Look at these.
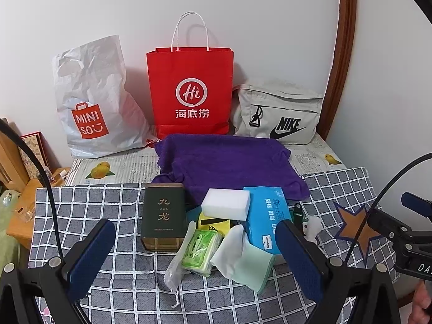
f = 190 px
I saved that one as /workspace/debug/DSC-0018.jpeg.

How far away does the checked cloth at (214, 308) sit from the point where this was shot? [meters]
0.254 m
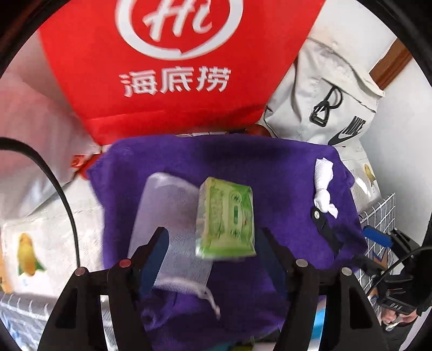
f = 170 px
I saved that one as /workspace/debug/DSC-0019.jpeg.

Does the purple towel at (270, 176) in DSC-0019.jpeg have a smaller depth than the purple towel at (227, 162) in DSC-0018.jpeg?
yes
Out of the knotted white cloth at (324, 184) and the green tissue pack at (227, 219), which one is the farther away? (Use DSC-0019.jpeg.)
the knotted white cloth
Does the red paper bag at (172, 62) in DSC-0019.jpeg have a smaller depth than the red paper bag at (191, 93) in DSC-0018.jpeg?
yes
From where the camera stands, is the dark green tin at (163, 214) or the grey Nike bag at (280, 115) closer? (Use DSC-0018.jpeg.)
the dark green tin
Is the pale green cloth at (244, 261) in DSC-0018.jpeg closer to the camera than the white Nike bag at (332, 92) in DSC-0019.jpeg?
no
